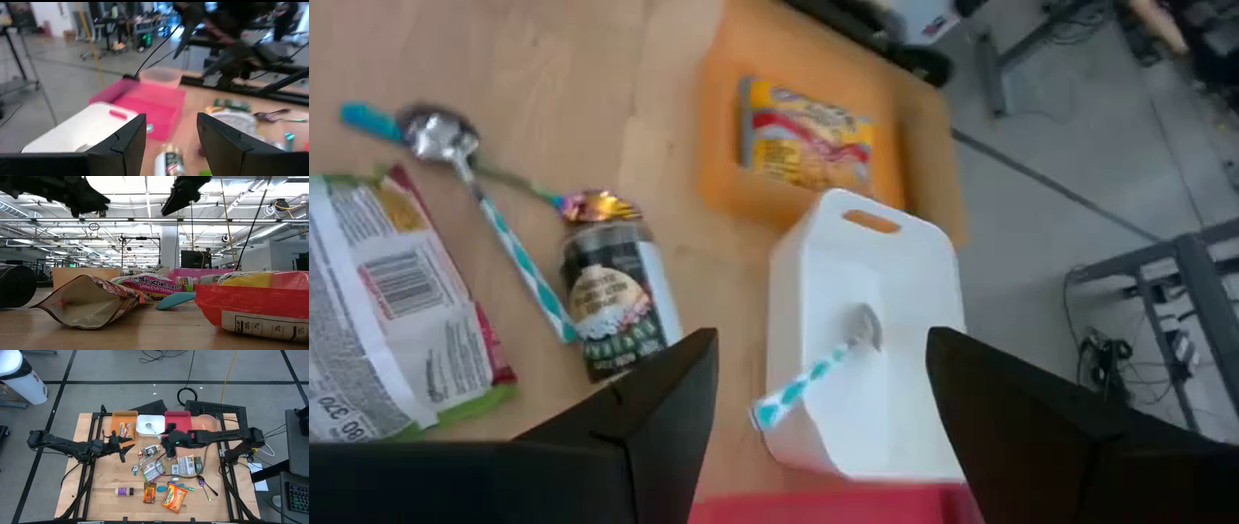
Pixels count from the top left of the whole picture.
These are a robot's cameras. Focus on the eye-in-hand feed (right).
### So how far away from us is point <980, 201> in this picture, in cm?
227.2 centimeters.

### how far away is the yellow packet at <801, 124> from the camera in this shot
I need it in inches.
15.5 inches.

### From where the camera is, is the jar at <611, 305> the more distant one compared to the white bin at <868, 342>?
Nope.

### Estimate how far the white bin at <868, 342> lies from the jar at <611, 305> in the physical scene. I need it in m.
0.231 meters.

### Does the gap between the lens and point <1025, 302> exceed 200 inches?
Nope.

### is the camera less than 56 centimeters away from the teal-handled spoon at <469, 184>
Yep.

